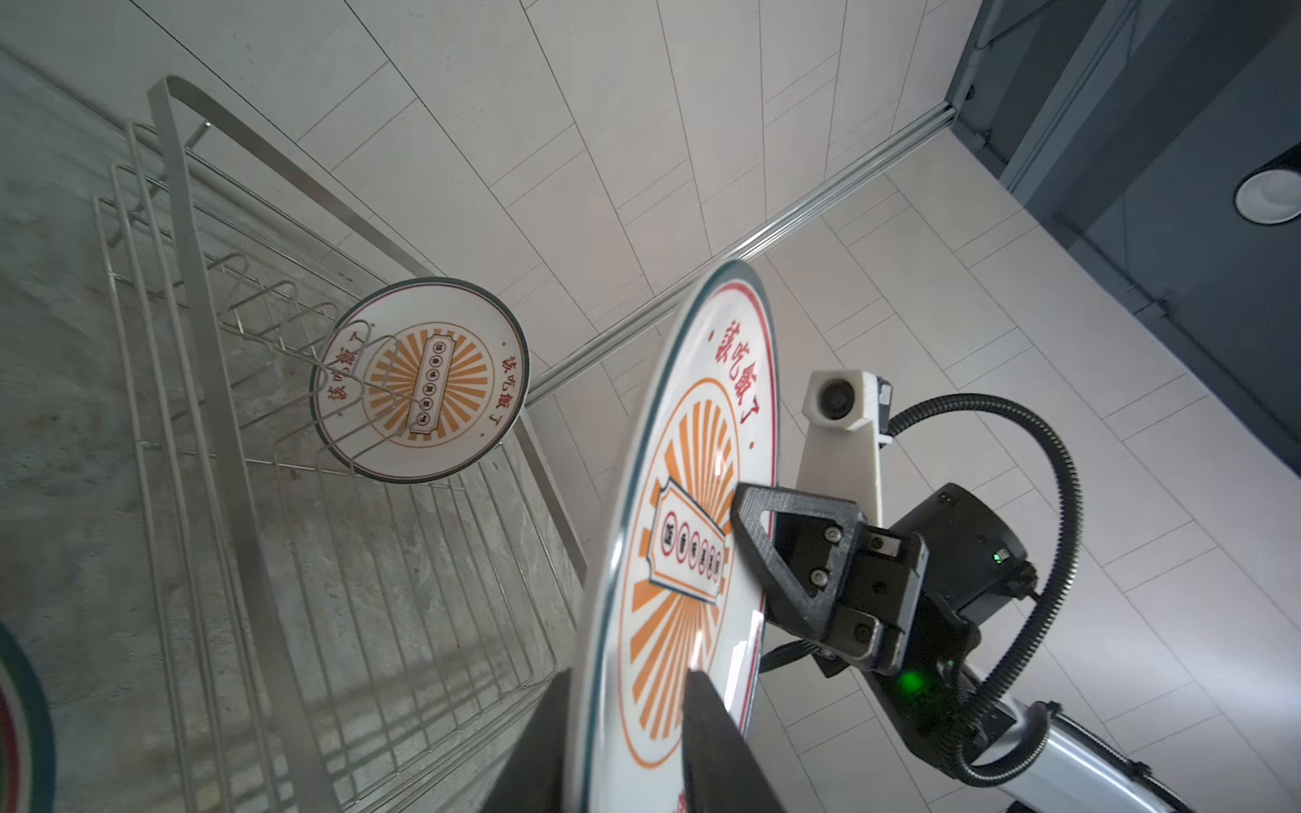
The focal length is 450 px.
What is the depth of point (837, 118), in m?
0.74
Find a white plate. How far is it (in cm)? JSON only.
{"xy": [422, 379], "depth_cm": 39.2}
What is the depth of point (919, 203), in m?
0.84
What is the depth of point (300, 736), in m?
0.15
